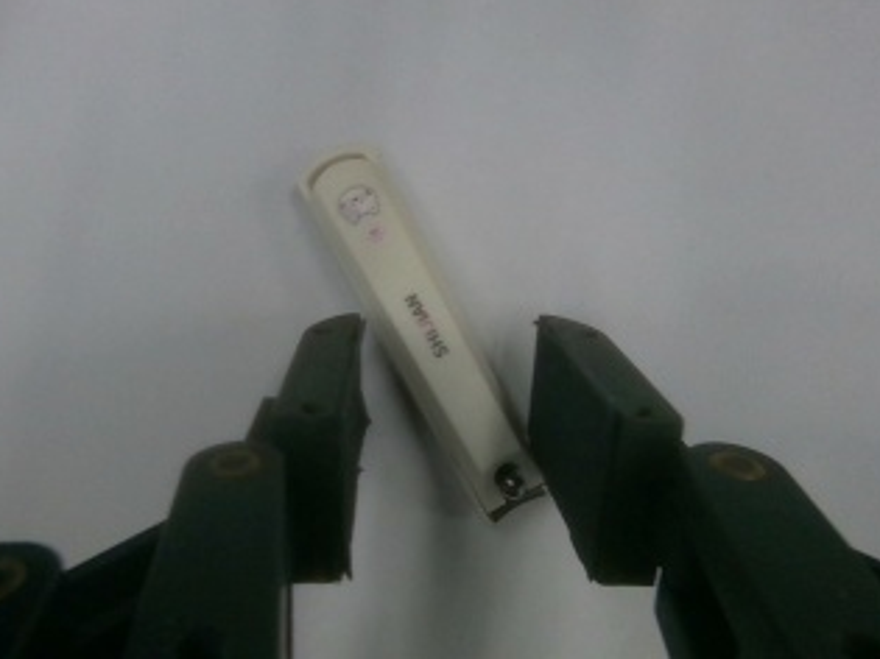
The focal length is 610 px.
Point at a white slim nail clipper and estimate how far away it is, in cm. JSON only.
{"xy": [358, 208], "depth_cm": 11.1}
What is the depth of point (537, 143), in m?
0.12
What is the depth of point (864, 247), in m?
0.12
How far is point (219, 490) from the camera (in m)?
0.06
